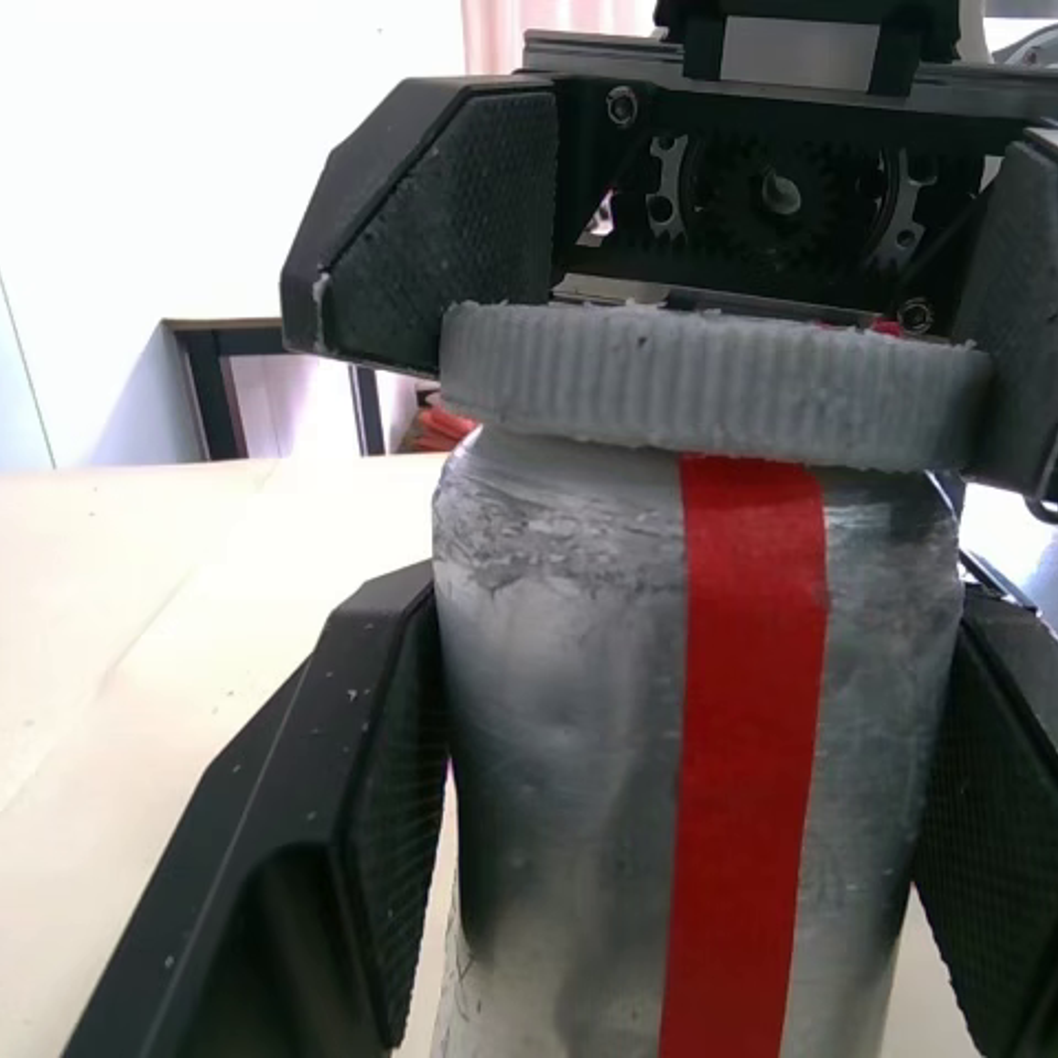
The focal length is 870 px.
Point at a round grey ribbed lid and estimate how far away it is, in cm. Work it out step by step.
Position in the image: (715, 384)
Endpoints: (442, 356), (975, 410)
Span in the image = sqrt((975 - 442)**2 + (410 - 356)**2) = 536 px
True span ~ 4.1 cm
Distance from the camera = focal length * true span / span in the image = 870 * 4.1 / 536 = 6.7 cm
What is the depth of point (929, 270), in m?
0.12
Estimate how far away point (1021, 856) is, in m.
0.06
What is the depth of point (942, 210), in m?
0.11
